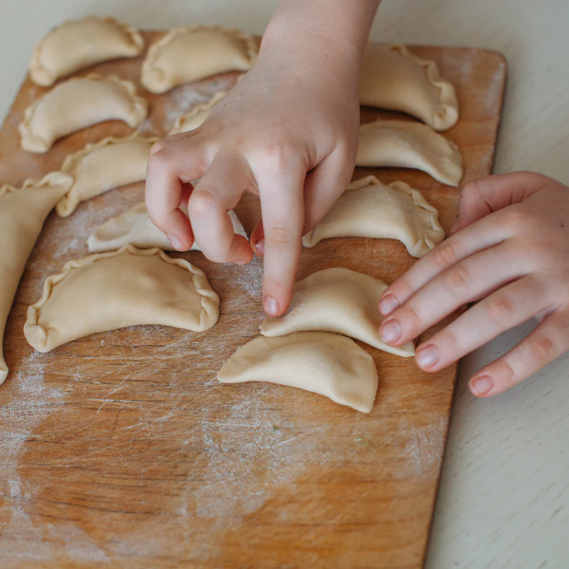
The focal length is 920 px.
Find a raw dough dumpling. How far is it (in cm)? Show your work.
Pixel: (121, 297)
Opposite edges: (29, 310), (208, 284)
Apparent size = √((208 − 29)² + (310 − 284)²) = 181 px
Real size ≈ 8.8 cm
Depth = focal length × real size / apparent size = 920 × 8.8 / 181 = 44.7 cm
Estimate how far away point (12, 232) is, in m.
0.471
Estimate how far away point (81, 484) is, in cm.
40.4
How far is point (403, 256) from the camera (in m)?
0.452
